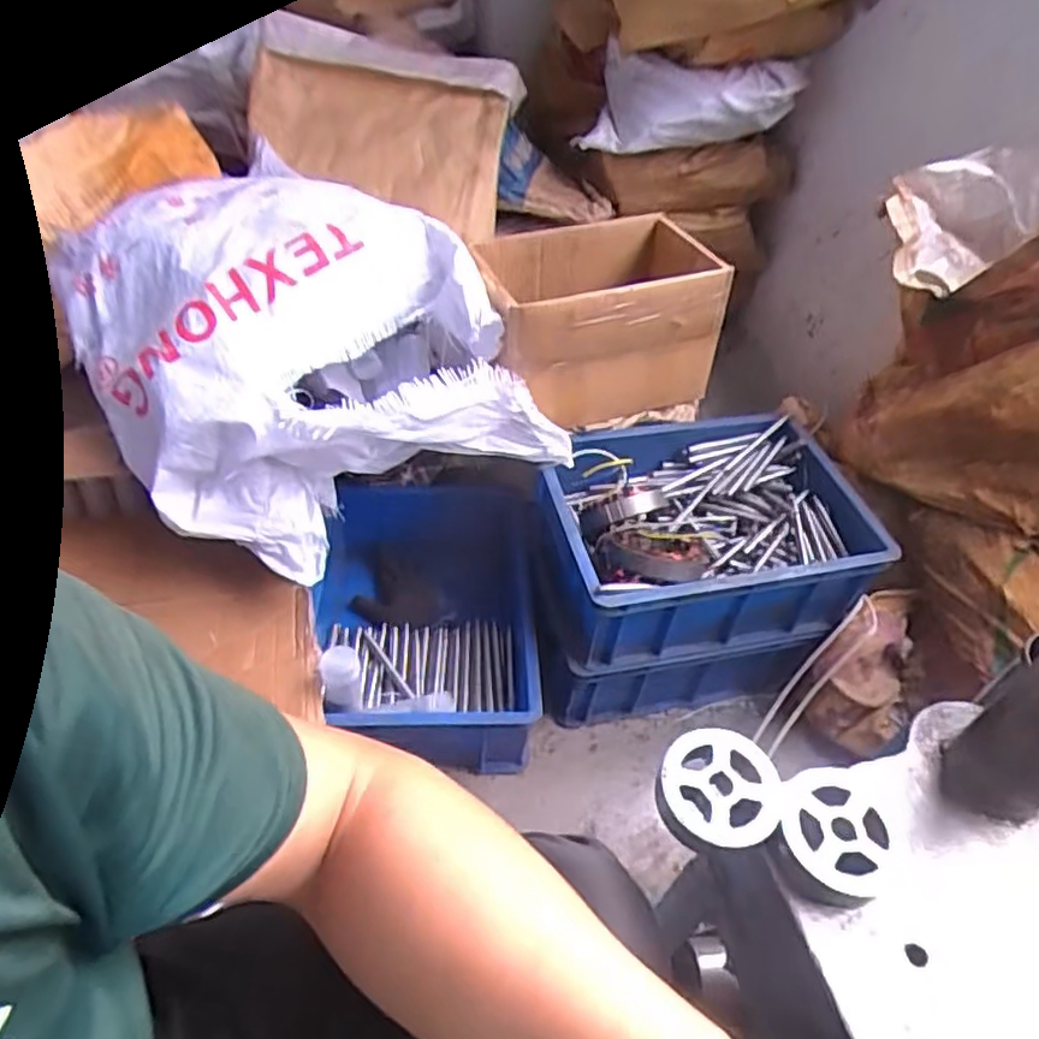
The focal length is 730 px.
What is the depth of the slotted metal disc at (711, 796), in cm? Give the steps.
Endpoints: (654, 789), (782, 789)
Real size ≈ 8.6 cm
Size in pixels = 782 − 654 = 128 px
Depth = focal length × real size / size in pixels = 730 × 8.6 / 128 = 49.0 cm
